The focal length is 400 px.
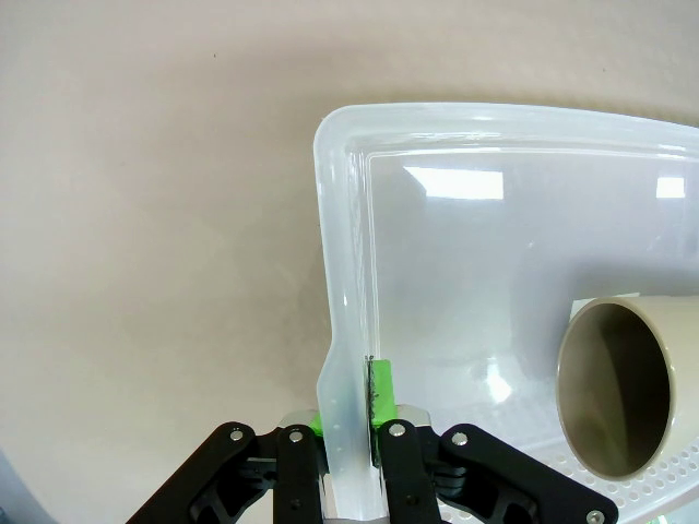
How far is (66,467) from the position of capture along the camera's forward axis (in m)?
0.255

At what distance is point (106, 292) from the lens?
0.189 m

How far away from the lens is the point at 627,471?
134mm

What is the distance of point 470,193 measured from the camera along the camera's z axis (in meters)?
0.163

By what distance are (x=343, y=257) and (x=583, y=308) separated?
5.02 inches

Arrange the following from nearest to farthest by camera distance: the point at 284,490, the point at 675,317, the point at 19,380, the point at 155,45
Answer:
the point at 284,490, the point at 675,317, the point at 155,45, the point at 19,380

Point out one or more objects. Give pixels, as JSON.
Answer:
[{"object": "basket", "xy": [437, 116]}]

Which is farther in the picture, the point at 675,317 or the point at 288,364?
the point at 288,364

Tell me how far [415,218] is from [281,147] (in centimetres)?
6.5

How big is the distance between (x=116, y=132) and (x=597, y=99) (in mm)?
228

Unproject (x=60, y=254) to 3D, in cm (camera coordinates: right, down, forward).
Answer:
(-16.2, -0.7, 18.2)

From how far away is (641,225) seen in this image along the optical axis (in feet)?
0.543

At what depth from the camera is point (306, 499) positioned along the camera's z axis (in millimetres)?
76

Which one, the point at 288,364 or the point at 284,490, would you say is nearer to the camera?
the point at 284,490

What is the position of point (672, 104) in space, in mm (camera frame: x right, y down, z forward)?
(170, -86, 145)

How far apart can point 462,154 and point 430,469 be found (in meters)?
0.122

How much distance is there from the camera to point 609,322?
6.97 inches

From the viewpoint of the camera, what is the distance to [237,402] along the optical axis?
0.213 metres
